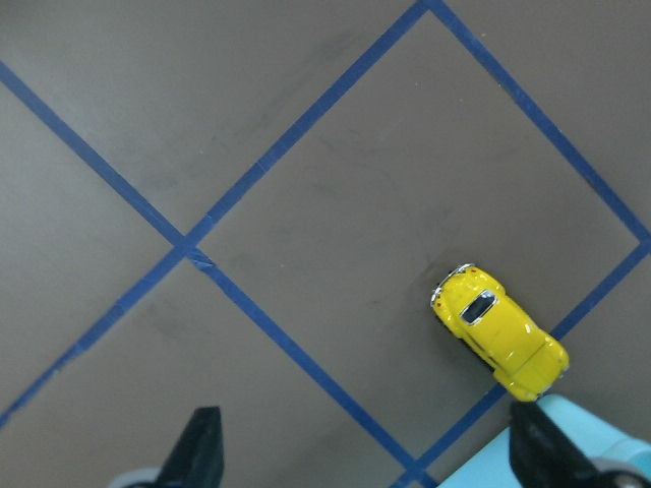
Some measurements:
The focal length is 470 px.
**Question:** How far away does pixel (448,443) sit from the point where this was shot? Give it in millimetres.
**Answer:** 352 millimeters.

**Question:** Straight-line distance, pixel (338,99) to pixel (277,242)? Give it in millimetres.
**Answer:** 108 millimeters.

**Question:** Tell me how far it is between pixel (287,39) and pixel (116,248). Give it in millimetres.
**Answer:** 186 millimeters.

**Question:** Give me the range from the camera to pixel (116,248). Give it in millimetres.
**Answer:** 328 millimeters.

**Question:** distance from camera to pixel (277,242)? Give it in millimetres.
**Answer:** 332 millimeters.

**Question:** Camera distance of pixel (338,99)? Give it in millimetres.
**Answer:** 323 millimeters.

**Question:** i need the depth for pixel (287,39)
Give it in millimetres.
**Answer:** 318 millimeters.

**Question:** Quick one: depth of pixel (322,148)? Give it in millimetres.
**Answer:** 326 millimeters.

